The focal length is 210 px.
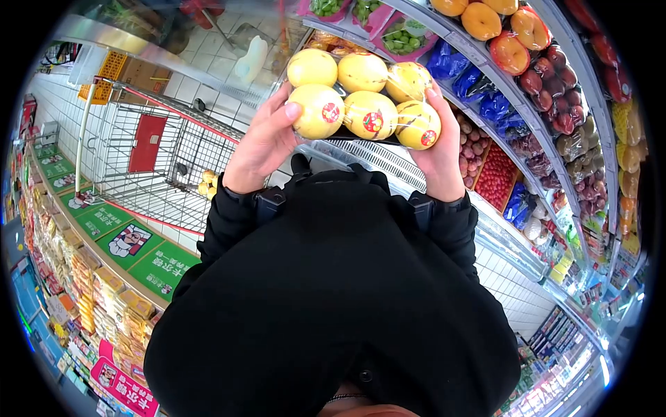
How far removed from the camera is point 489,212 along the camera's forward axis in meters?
0.903

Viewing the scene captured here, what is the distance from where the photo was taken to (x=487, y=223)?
36.72 inches

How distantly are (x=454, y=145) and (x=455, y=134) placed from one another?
0.045 feet

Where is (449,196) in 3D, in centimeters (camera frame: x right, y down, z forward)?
(16.8, -1.9, 26.7)

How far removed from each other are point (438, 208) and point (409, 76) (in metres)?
0.188

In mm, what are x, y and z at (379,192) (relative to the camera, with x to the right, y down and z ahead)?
(86, -29, 355)

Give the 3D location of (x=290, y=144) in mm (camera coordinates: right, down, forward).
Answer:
(-52, -87, 273)

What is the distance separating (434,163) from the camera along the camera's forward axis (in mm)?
253

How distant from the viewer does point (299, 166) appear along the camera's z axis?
55.49 inches

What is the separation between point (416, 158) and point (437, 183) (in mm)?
47

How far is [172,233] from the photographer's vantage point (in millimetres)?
1488

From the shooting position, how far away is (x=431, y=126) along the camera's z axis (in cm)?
21.1

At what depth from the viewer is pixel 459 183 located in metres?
0.253

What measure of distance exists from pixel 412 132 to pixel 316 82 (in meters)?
0.122

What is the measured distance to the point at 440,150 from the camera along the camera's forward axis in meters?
0.231

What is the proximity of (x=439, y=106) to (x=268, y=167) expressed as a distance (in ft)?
0.750

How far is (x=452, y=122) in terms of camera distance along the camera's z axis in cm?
21.3
